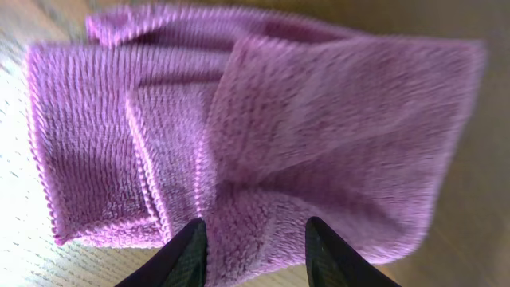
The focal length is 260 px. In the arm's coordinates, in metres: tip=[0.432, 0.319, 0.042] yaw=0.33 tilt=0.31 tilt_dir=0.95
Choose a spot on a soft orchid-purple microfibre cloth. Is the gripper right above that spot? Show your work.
Soft orchid-purple microfibre cloth: pixel (250, 119)
Going straight down, the gripper lands at: (234, 196)
Gap right in the image ≈ 0.008 m
Gap up in the image ≈ 0.038 m
Image right, in the arm's axes = (cos(yaw), sin(yaw)) = (cos(0.33), sin(0.33)) = (0.946, 0.324)
Image up, in the arm's axes = (-sin(yaw), cos(yaw)) = (-0.324, 0.946)
Move = gap right × image right + gap up × image up = 0.008 × (0.946, 0.324) + 0.038 × (-0.324, 0.946) = (-0.005, 0.039) m
Target = tip + move = (0.432, 0.319) + (-0.005, 0.039) = (0.427, 0.358) m
Distance to move = √((-0.005)² + 0.039²) = 0.039 m
Lined up (within 0.02 m)? 0.039 ≥ 0.02, so no
